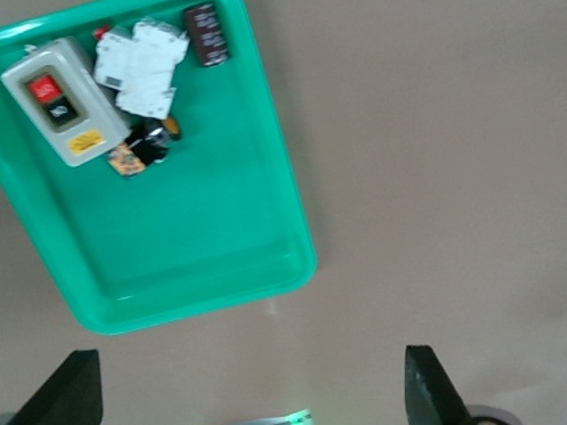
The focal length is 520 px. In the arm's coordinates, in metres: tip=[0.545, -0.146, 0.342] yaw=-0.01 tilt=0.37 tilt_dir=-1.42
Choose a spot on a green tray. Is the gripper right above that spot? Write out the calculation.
Green tray: pixel (193, 237)
Going straight down, the gripper lands at: (252, 75)
Offset right in the image ≈ -0.072 m
Offset up in the image ≈ -0.180 m
Image right, in the arm's axes = (cos(yaw), sin(yaw)) = (cos(-0.01), sin(-0.01)) = (1.000, -0.010)
Image up, in the arm's axes = (-sin(yaw), cos(yaw)) = (0.010, 1.000)
Move = offset right × image right + offset up × image up = -0.072 × (1.000, -0.010) + (-0.180) × (0.010, 1.000) = (-0.074, -0.179) m
Target = tip + move = (0.545, -0.146) + (-0.074, -0.179) = (0.471, -0.325) m
Distance to move = √((-0.074)² + (-0.179)²) = 0.194 m
Lined up (within 0.02 m)? 0.194 ≥ 0.02, so no
